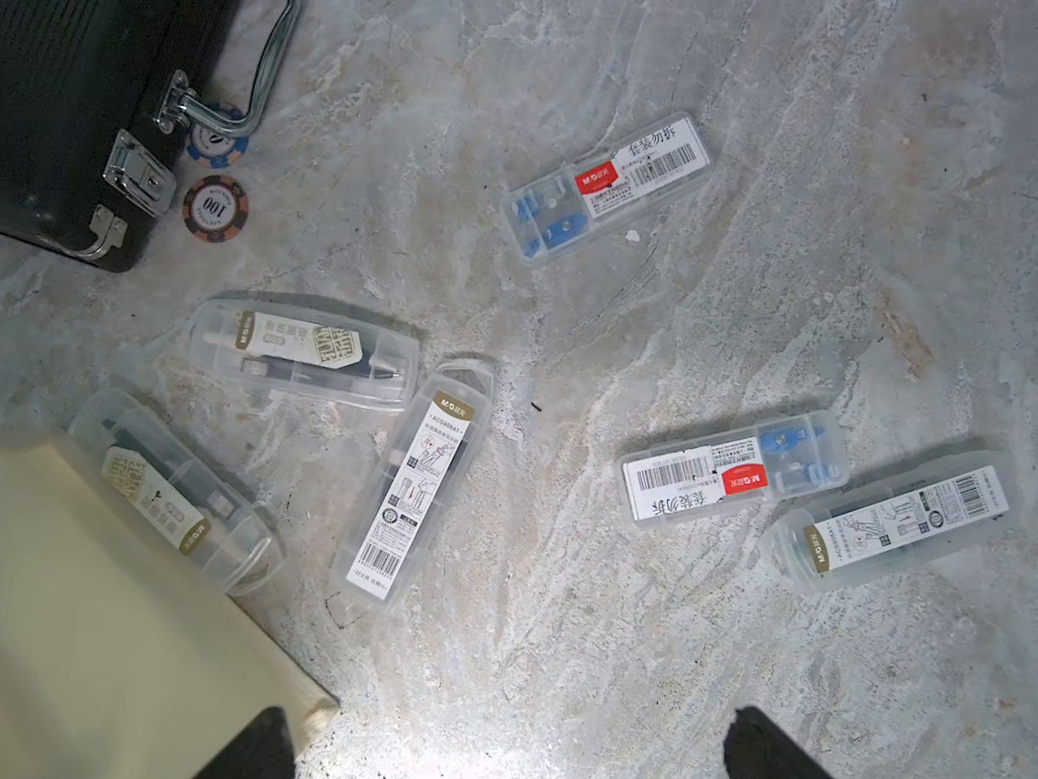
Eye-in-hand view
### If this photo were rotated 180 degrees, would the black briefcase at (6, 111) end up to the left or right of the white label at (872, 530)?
Right

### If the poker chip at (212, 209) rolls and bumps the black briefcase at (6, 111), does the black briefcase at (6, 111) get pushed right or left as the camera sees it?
Left

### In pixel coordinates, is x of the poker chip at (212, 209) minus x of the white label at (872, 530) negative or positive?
Negative

